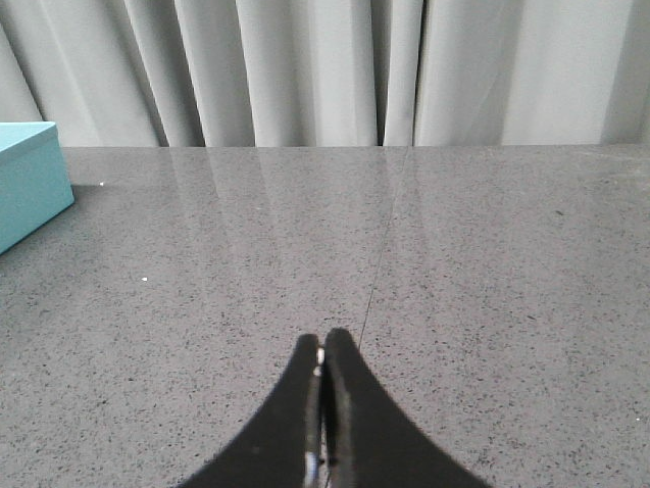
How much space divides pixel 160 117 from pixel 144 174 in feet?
0.482

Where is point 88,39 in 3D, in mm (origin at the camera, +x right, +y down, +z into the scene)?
(-345, -298, 729)

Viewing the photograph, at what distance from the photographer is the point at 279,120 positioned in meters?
0.746

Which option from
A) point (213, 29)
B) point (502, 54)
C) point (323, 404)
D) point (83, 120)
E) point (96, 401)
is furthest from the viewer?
point (83, 120)

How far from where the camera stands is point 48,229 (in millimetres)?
584

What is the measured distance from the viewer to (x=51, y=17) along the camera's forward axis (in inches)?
28.66

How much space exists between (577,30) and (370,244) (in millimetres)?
365

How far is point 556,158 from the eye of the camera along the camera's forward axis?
61.9 centimetres

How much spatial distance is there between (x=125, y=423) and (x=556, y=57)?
603 mm

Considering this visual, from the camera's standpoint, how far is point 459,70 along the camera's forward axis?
63.4 cm

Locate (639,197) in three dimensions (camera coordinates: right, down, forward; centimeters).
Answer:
(32.2, -4.8, 52.1)

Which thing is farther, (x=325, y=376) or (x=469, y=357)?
(x=469, y=357)

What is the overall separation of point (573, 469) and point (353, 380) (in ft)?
0.817

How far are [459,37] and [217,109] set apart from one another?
371mm

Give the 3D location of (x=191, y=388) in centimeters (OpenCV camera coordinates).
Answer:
(-9.3, 10.0, 35.3)

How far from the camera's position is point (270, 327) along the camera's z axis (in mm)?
401

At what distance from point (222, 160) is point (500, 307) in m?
0.463

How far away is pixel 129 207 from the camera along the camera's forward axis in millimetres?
614

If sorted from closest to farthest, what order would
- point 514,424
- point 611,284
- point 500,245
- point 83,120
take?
point 514,424 → point 611,284 → point 500,245 → point 83,120

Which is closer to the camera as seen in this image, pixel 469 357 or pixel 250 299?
pixel 469 357

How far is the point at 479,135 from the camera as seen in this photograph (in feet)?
2.257

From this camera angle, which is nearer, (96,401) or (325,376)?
(325,376)

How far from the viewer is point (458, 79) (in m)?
0.640
